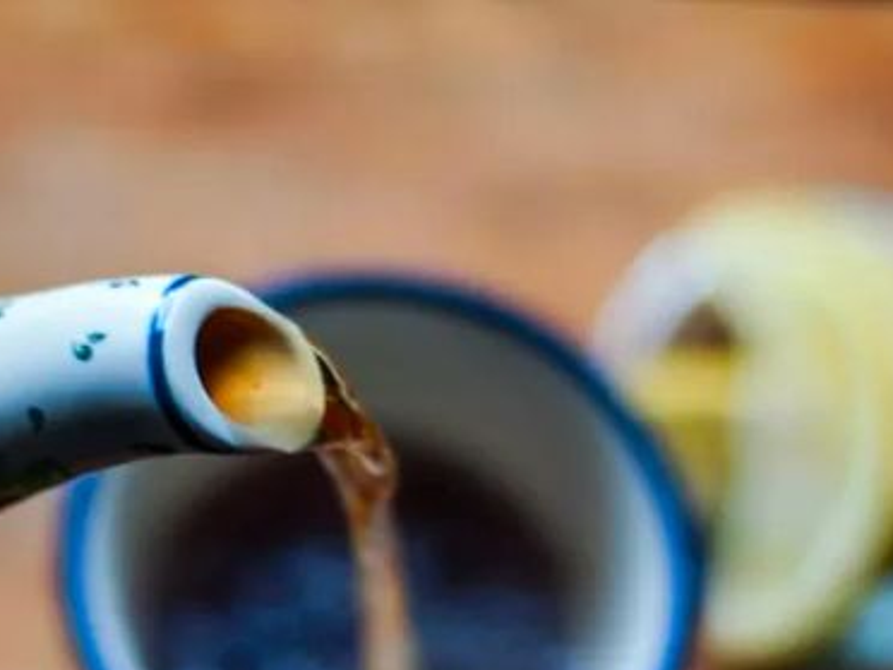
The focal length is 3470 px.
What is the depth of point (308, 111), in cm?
53.8
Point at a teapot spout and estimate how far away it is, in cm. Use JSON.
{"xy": [46, 407], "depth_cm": 36.4}
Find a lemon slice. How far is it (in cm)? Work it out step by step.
Pixel: (795, 469)
Edges: (790, 262), (795, 656)
Apparent size = sqrt((795 - 790)^2 + (656 - 262)^2) = 394 px
Real size ≈ 5.9 cm
Distance from the camera = focal length * real size / apparent size = 3470 * 5.9 / 394 = 52.0 cm
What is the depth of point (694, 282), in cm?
52.3
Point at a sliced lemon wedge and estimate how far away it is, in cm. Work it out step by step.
Pixel: (822, 409)
Edges: (793, 659), (846, 202)
Apparent size = sqrt((846 - 793)^2 + (659 - 202)^2) = 460 px
Real size ≈ 6.9 cm
Distance from the camera = focal length * real size / apparent size = 3470 * 6.9 / 460 = 52.0 cm
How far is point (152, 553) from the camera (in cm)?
47.7
